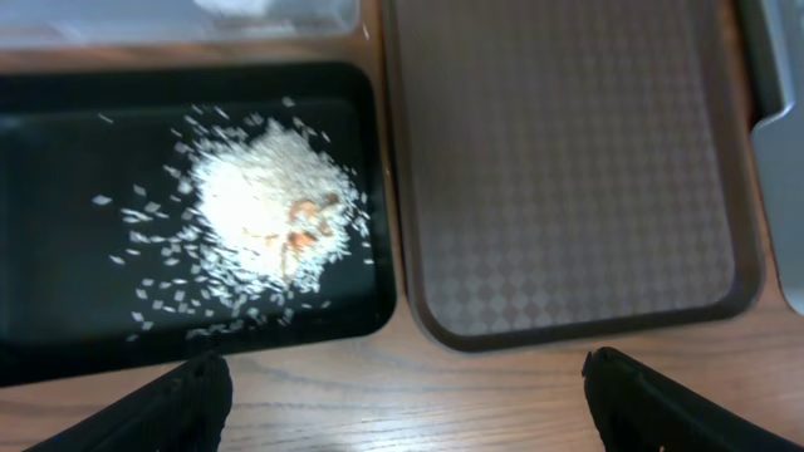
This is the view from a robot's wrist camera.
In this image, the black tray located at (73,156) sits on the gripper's left.
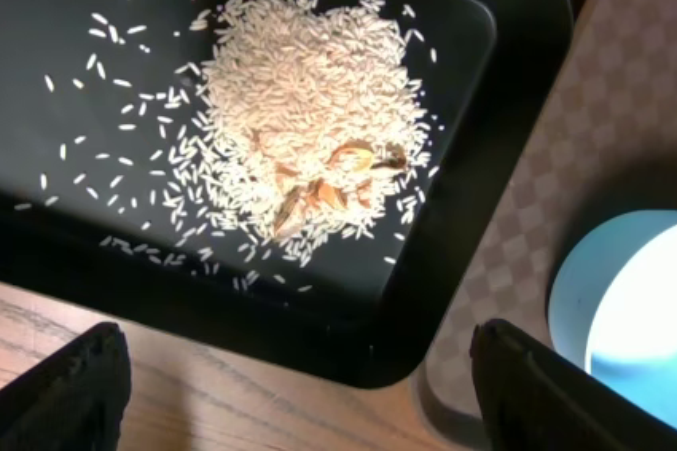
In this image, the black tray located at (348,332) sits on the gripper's right.
